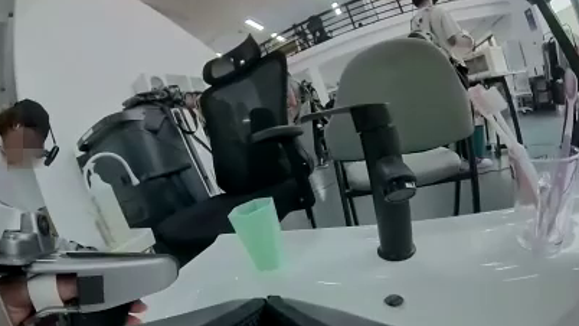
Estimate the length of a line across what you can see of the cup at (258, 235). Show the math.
Physical span: about 5.6 cm
Edges: (241, 240), (280, 230)
Span in the image = sqrt((280 - 241)^2 + (240 - 230)^2) = 40 px
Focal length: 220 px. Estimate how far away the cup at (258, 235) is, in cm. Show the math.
Depth = focal length * physical span / span in the image = 220 * 5.6 / 40 = 30.8 cm
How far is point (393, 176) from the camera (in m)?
0.14
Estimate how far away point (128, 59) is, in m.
2.12
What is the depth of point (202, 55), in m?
3.34
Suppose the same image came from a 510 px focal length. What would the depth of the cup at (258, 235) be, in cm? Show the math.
Depth = focal length * physical span / span in the image = 510 * 5.6 / 40 = 71.4 cm
